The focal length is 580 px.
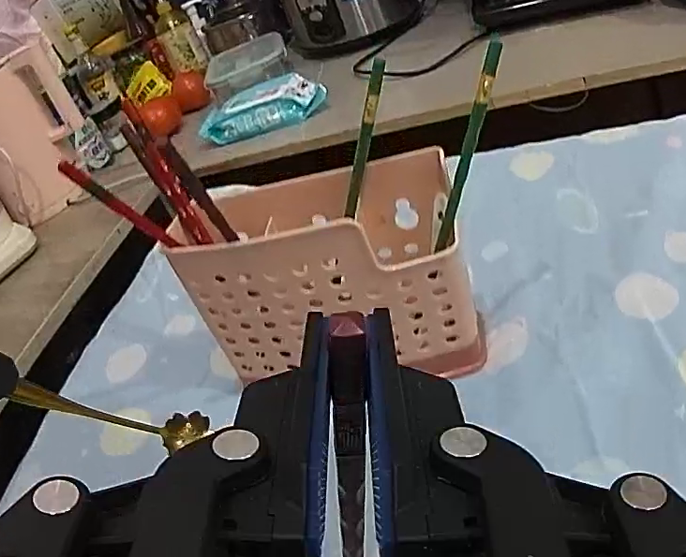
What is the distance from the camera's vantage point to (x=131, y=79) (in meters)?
1.082

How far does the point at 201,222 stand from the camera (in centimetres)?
40.3

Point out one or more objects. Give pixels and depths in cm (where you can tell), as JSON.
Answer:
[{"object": "dark chopstick", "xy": [353, 542]}, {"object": "pink holder", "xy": [323, 285], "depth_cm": 35.3}, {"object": "gold spoon", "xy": [122, 417]}]

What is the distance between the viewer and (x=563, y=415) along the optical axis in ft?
1.096

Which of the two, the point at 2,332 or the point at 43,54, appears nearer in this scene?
the point at 2,332

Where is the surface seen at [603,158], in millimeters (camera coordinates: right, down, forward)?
(249, -108, 508)

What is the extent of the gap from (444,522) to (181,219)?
35.3 cm

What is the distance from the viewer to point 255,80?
903 millimetres

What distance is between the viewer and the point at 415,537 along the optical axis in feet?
0.230

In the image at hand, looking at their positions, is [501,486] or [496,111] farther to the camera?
[496,111]

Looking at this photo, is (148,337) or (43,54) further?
(43,54)

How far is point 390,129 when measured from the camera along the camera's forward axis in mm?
705

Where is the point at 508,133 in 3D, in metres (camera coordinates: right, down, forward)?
(0.215, -0.184, 0.716)

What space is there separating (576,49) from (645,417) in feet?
1.794

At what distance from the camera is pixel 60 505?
6.8cm

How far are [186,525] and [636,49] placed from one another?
0.743m

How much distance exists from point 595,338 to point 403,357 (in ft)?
0.429

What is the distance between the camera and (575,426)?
325mm
